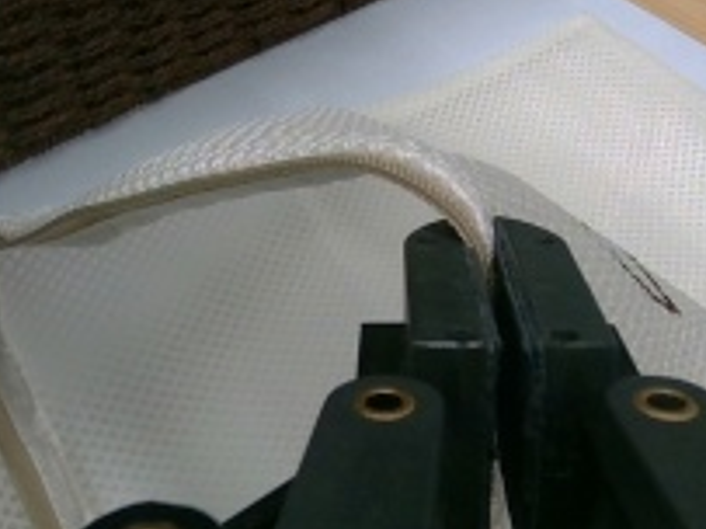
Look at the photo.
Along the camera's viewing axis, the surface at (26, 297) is 271mm out.
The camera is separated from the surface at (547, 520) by 78mm.
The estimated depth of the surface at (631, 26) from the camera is 374mm.
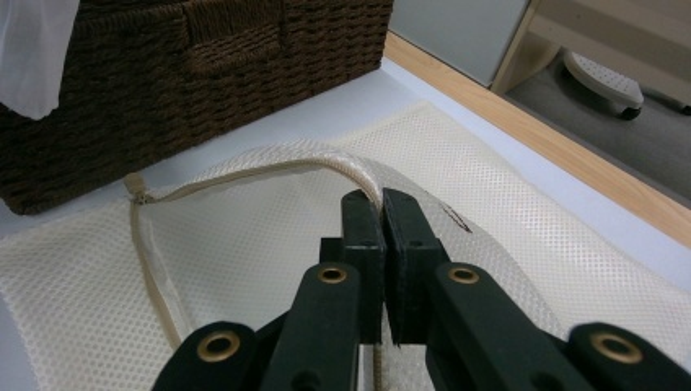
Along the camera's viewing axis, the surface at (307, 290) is 65mm out.
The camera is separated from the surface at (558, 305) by 247mm.
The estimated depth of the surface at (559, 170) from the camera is 351mm.
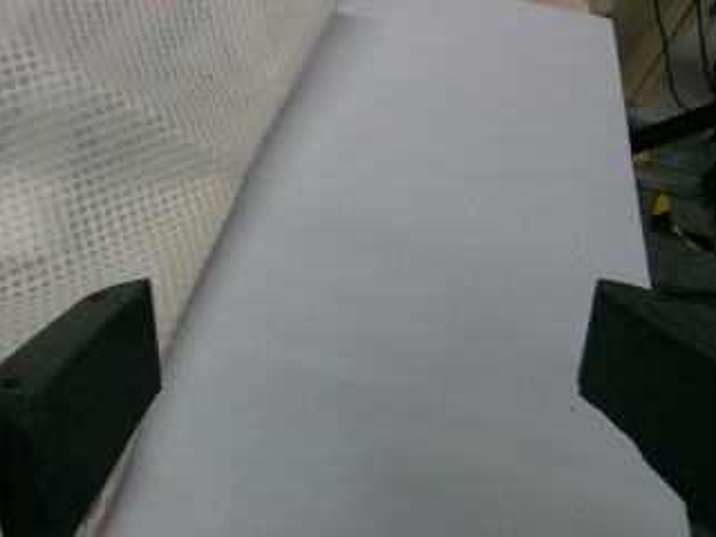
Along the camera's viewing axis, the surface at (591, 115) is 259mm out.
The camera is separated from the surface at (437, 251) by 190mm.
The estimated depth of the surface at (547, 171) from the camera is 227mm.
